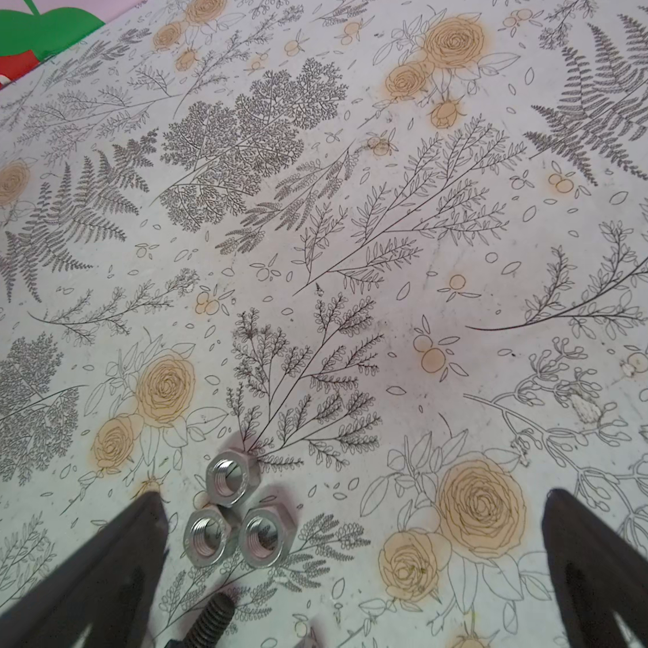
Vertical direction of the silver nut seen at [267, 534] from the floral table cover seen at [413, 224] in the frame: down
To reach the silver nut, the floral table cover seen at [413, 224] would have to move horizontally in the image, toward the left.
